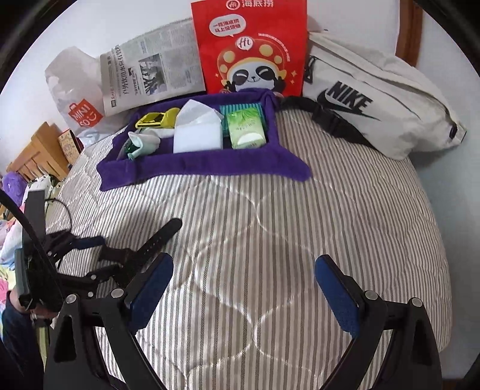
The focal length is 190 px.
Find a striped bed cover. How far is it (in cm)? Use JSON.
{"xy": [285, 225], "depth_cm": 23.3}
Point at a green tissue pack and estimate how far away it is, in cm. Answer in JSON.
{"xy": [246, 132], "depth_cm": 27.9}
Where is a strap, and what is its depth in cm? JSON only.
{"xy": [163, 235], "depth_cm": 23.1}
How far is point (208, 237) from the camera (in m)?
0.233
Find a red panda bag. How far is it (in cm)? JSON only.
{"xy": [252, 48], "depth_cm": 28.4}
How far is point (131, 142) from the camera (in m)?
0.287
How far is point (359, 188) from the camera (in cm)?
25.3
